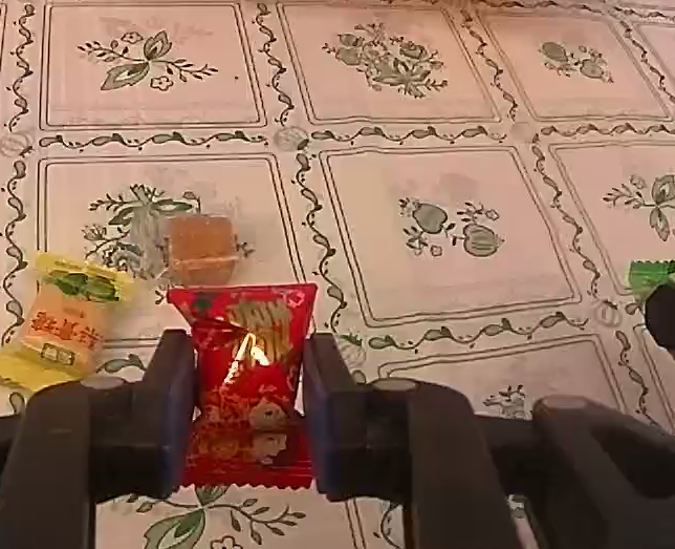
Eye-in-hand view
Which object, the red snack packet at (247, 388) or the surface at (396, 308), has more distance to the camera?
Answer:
the surface at (396, 308)
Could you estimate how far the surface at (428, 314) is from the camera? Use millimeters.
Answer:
261 millimeters
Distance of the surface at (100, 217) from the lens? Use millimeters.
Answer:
252 millimeters
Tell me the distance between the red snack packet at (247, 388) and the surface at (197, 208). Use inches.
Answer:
5.2 inches
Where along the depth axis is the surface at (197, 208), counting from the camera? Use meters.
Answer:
0.264 meters
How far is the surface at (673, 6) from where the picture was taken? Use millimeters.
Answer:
420 millimeters
